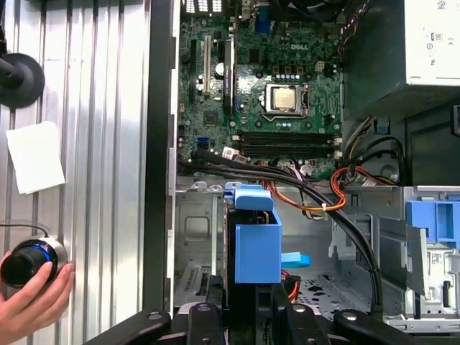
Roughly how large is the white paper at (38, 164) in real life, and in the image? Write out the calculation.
Actual size ≈ 9.8 cm
Edges: (30, 125), (44, 188)
Size in pixels = √((44 − 30)² + (188 − 125)²) = 65 px
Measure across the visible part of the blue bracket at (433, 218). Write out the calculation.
Actual size ≈ 4.0 cm
Edges: (433, 200), (433, 242)
Size in pixels = 242 − 200 = 42 px
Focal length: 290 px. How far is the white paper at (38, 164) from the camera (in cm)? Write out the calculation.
Depth = focal length × actual size ÷ size in pixels = 290 × 9.8 ÷ 65 = 43.7 cm
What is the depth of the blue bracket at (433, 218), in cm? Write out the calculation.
Depth = focal length × actual size ÷ size in pixels = 290 × 4.0 ÷ 42 = 27.6 cm
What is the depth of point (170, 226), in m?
0.263
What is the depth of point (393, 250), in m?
0.292
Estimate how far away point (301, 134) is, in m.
0.420
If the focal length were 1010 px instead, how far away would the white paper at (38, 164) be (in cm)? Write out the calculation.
Depth = focal length × actual size ÷ size in pixels = 1010 × 9.8 ÷ 65 = 152.3 cm
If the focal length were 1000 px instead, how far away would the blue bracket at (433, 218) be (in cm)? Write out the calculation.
Depth = focal length × actual size ÷ size in pixels = 1000 × 4.0 ÷ 42 = 95.2 cm
